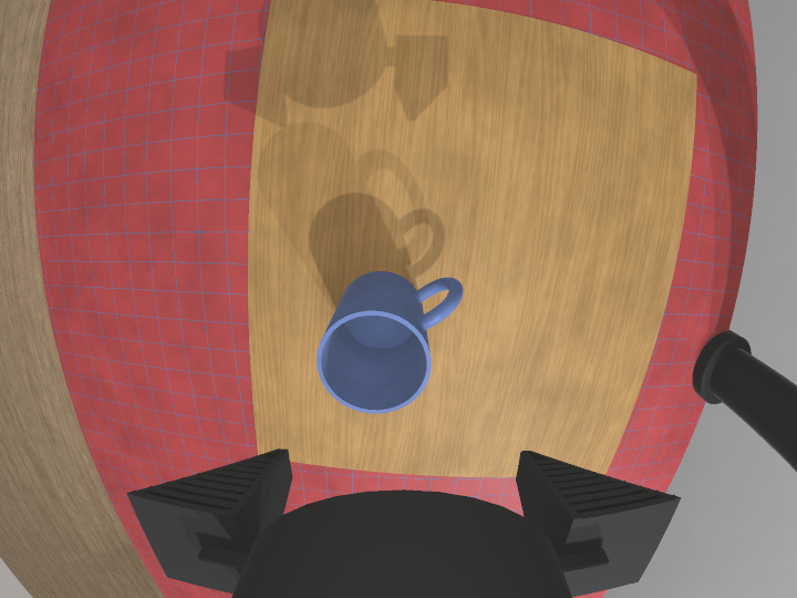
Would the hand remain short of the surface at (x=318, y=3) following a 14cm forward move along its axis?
Yes
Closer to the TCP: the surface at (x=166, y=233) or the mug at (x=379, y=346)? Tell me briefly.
Nearer: the mug at (x=379, y=346)
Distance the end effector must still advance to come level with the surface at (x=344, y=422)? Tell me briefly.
About 23.2cm.
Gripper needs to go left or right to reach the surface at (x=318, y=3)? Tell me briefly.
It's left for the surface at (x=318, y=3).
